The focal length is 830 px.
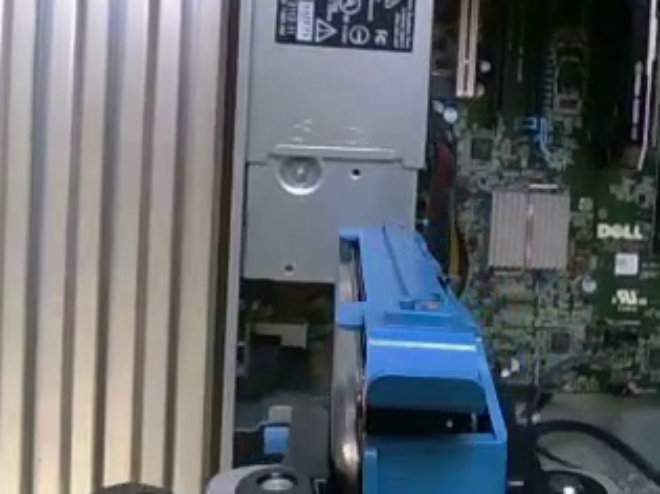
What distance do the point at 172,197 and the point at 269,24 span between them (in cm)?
18.9

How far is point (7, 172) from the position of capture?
45.5 cm

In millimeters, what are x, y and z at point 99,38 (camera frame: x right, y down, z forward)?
(-127, -115, 449)

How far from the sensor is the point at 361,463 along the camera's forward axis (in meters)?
0.126

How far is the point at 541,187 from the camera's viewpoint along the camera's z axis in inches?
17.50

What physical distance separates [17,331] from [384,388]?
386 millimetres

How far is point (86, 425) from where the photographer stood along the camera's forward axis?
0.473 metres

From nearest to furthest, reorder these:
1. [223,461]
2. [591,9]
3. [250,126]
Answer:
1. [250,126]
2. [223,461]
3. [591,9]

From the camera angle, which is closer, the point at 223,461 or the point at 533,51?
the point at 223,461

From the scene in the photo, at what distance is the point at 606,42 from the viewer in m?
0.415

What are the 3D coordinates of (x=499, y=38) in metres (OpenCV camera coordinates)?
(0.091, -0.112, 0.438)

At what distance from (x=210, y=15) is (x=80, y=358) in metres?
0.204

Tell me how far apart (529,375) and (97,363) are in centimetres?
24.1

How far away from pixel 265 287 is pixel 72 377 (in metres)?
0.192

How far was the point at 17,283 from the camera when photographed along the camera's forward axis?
18.13 inches

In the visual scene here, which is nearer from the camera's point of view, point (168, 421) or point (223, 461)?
point (223, 461)

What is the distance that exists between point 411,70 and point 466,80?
0.462 ft

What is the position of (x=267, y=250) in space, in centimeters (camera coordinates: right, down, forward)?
(-2.3, 0.1, 30.2)

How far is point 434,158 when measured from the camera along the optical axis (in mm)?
430

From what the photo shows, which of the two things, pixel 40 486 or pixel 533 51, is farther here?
pixel 40 486

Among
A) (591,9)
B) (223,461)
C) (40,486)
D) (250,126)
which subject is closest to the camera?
(250,126)

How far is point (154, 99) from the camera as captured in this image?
1.496 feet

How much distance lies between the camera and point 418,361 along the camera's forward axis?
125 millimetres
